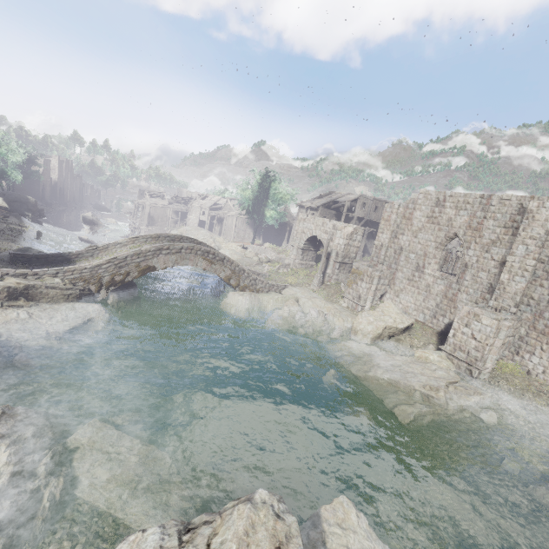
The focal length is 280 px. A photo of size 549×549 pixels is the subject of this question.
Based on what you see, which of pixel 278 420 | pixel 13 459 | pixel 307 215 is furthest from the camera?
pixel 307 215

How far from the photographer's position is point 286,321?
21.0 metres

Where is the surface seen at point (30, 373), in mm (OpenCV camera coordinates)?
(-9605, 3924, 10963)

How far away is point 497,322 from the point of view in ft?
48.4

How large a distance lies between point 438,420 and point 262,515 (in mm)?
11272

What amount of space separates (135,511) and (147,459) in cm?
147

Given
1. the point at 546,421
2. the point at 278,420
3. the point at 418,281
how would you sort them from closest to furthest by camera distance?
the point at 278,420, the point at 546,421, the point at 418,281

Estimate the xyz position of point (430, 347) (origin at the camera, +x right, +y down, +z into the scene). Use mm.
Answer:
(10067, 4684, 17934)

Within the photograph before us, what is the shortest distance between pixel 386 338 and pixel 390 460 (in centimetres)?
951

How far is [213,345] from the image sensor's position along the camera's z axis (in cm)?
1697

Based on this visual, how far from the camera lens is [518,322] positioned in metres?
16.0

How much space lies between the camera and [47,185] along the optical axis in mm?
68956

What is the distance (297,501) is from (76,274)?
16646mm

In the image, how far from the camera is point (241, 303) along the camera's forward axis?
22141 mm

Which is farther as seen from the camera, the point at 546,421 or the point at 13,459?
the point at 546,421

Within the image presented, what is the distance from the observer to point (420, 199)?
21.7 meters

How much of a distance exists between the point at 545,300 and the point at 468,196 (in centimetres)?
784

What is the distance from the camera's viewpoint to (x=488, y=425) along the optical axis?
1254 cm

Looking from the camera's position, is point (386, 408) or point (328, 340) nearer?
point (386, 408)

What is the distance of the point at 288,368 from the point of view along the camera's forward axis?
15.6 metres

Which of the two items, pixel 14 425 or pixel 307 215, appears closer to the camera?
pixel 14 425

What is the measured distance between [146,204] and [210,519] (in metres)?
82.8

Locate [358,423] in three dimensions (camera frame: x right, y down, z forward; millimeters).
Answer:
(3683, 6542, 12201)
